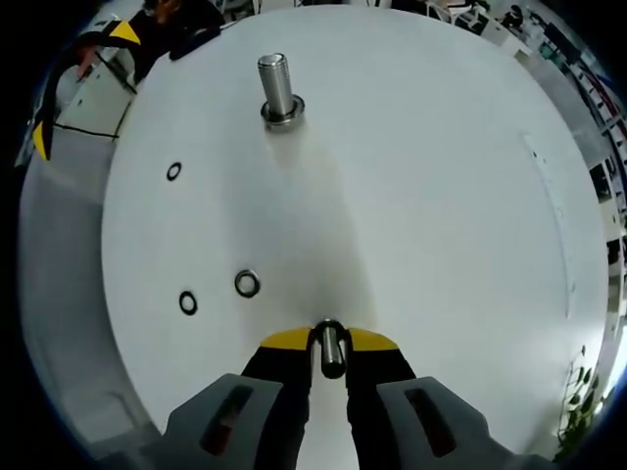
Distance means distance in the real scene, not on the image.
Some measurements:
Question: Can you estimate how far the spot at [275, 75] is from the spot at [464, 109]?
Answer: roughly 8.3 inches

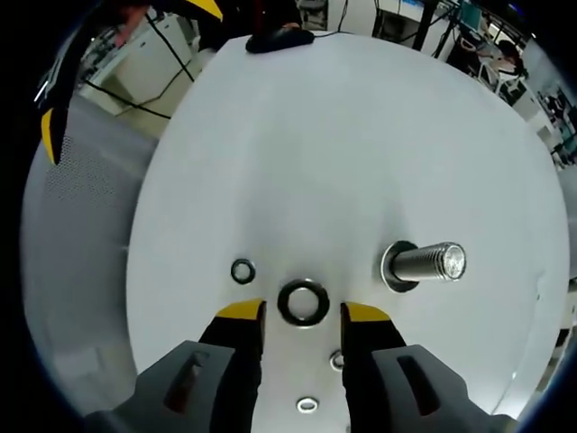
Question: Can you estimate how far the large washer located at [303, 302] is from the spot at [443, 295]?
Answer: roughly 4.6 inches

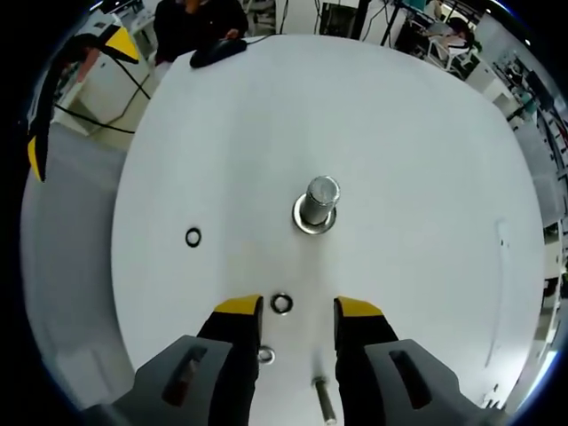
Question: Can you estimate how far the large bolt located at [317, 204] is from the spot at [216, 100]?
Answer: roughly 8.1 inches

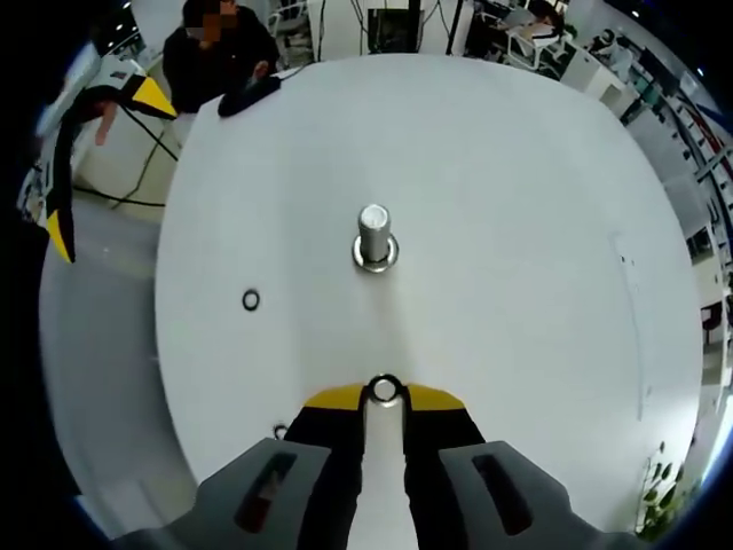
Question: Can you estimate how far the large upright bolt located at [375, 237] is from the spot at [285, 331]?
Answer: roughly 4.1 inches

